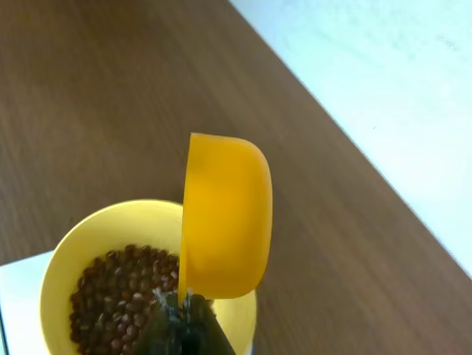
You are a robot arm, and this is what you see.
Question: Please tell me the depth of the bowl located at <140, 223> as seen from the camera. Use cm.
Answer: 23.0 cm

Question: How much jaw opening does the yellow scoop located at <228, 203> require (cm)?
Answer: 3.0 cm

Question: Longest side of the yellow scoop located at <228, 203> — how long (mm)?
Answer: 59 mm

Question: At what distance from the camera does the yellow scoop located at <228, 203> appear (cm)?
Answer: 11.4 cm

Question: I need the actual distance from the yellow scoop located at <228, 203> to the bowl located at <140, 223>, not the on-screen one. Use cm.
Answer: 12.5 cm

